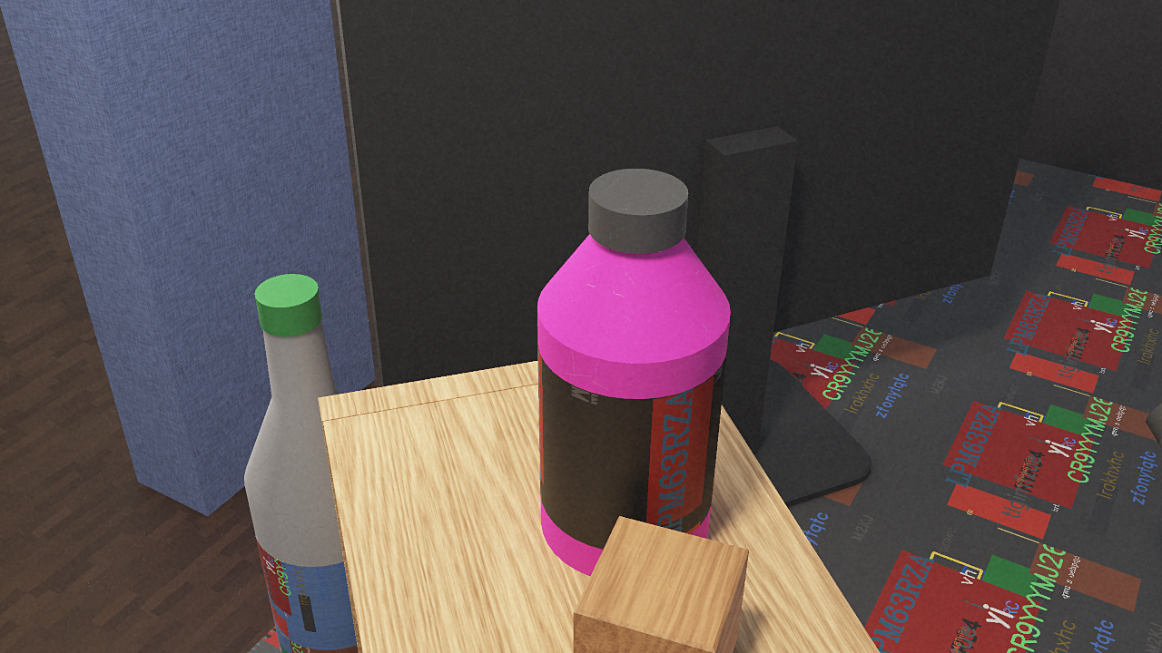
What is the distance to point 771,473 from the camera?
87.2cm

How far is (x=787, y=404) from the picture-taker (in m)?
0.942

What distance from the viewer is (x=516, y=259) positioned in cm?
72.9

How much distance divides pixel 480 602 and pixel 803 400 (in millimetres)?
606

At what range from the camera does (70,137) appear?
65.35 inches

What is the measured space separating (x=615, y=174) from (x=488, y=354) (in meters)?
0.424

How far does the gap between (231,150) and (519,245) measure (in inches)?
48.36

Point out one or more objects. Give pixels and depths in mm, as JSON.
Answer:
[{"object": "monitor", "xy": [719, 100], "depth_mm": 727}]

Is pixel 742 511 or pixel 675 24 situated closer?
pixel 742 511

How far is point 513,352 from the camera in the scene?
0.769 m

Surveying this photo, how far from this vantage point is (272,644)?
74.5 centimetres

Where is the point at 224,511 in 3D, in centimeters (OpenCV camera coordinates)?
(-64.6, 33.5, 204.6)

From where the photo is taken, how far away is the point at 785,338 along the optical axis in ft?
3.407

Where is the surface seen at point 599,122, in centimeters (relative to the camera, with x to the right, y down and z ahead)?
(1.2, -12.6, 69.9)

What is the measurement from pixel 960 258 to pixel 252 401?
1461mm

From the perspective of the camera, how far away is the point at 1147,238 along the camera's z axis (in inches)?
47.10

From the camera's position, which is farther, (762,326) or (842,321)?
(842,321)

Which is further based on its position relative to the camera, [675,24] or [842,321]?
[842,321]
